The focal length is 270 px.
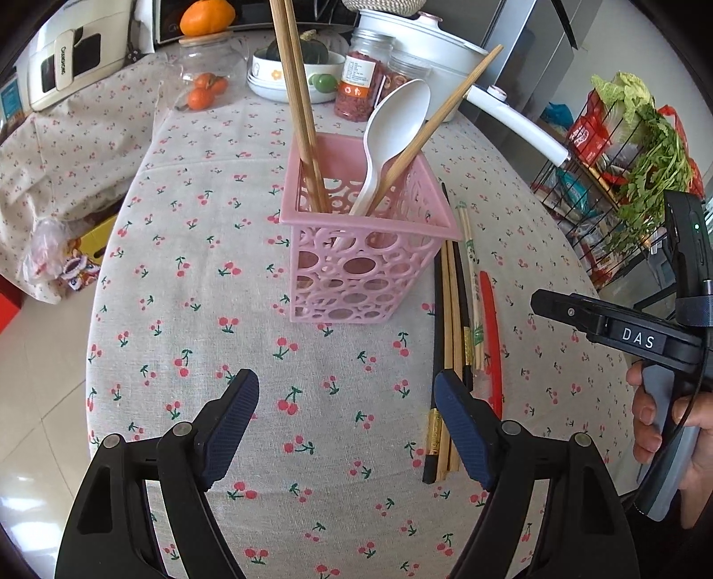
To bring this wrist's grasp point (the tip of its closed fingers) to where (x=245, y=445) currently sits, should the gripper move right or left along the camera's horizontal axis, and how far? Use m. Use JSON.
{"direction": "left", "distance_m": 0.061}

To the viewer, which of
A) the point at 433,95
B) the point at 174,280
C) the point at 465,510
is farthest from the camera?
the point at 433,95

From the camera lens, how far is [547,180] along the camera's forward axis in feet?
1.555

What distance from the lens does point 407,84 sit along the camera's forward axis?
0.102m

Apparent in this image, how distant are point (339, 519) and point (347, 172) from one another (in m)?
0.212

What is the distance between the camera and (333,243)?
115mm

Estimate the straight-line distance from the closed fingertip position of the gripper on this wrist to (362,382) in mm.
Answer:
47

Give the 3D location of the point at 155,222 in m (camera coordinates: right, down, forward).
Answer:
(-0.174, -0.070, 0.195)

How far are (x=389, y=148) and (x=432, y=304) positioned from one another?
0.128m

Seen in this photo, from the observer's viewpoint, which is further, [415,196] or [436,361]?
[436,361]

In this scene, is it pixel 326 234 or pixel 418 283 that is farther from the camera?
pixel 418 283

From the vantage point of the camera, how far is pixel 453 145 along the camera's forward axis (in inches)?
14.84

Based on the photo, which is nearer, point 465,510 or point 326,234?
point 326,234

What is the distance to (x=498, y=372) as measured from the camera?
18.7 cm

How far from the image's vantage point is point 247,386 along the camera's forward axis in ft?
0.334

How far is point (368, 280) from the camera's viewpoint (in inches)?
5.66

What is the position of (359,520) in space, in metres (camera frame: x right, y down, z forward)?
(0.007, 0.134, 0.126)

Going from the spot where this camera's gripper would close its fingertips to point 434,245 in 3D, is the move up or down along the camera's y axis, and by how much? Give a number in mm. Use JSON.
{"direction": "up", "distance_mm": 60}

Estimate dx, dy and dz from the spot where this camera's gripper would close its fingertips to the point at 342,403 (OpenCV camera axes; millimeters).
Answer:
(-3, 30, 33)

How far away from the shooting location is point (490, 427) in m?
0.072

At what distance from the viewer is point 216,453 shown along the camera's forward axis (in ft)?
0.223

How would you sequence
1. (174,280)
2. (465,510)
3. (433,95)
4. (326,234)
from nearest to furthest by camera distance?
(326,234) < (465,510) < (174,280) < (433,95)

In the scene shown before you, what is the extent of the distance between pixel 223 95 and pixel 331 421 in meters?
0.487

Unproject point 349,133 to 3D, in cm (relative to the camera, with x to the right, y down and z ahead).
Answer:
(0.1, -22.5, 31.9)

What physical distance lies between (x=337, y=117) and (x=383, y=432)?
39.9cm

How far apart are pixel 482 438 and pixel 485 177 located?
0.401 meters

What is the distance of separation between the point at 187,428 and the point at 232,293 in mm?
127
